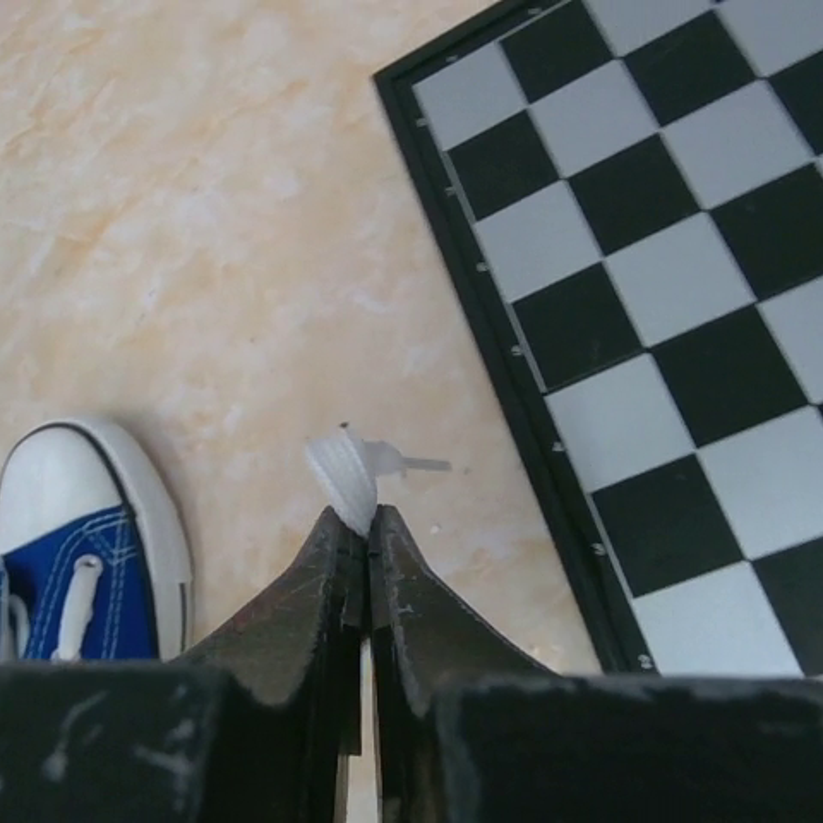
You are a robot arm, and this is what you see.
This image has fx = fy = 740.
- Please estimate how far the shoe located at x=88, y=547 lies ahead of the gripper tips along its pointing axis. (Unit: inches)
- Approximately 2.5 inches.
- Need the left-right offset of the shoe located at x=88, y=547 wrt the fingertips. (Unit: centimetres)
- Just about 10.8 centimetres left.
